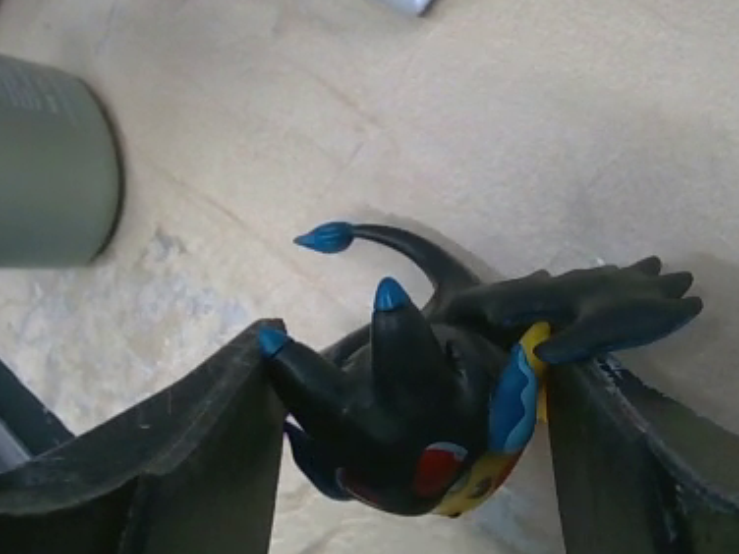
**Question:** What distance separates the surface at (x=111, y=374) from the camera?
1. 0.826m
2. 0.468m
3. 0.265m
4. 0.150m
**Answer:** 3

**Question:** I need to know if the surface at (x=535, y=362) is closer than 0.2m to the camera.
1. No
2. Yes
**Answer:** 2

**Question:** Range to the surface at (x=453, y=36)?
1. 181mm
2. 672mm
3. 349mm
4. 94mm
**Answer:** 1

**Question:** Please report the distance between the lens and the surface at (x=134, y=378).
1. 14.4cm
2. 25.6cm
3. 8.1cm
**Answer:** 2

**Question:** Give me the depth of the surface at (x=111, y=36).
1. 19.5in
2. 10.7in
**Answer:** 2

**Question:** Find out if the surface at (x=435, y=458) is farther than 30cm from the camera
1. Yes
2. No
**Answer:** 2

